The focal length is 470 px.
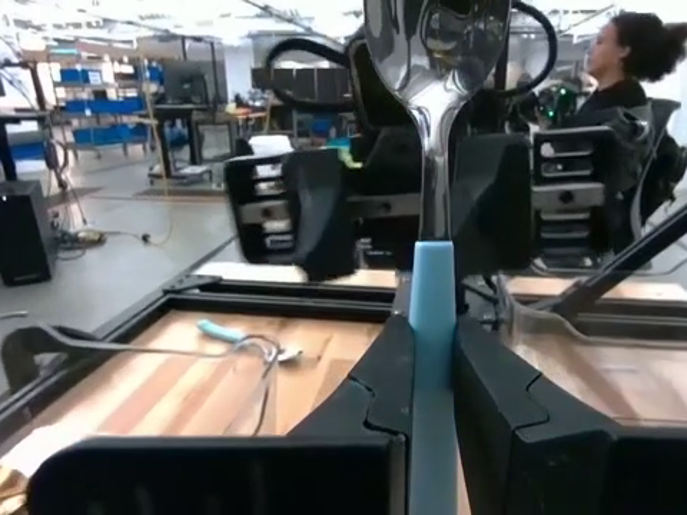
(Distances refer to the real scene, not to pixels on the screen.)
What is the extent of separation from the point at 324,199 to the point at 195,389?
34.0cm

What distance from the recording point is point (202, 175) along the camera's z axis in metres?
5.101

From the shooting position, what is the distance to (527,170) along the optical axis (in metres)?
0.190

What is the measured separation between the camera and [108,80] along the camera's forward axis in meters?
4.751

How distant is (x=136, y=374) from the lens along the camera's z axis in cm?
49.9

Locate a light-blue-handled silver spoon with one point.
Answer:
[430, 215]

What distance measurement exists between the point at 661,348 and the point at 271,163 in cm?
47.3

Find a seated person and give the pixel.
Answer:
(629, 65)

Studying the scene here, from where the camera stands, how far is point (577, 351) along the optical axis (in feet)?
1.392

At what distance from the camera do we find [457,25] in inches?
4.73

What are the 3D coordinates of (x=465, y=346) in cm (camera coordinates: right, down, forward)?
(2.3, 1.7, 8.6)

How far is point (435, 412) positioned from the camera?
0.091 m

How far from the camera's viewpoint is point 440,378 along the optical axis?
92 millimetres

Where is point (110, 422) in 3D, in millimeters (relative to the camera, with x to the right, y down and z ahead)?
(-204, 146, 425)

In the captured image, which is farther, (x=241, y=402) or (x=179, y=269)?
(x=179, y=269)

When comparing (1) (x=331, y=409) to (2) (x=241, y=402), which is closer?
(1) (x=331, y=409)

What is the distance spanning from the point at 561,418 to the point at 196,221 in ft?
14.913

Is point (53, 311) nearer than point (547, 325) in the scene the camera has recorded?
No

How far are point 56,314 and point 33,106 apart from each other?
2112 millimetres
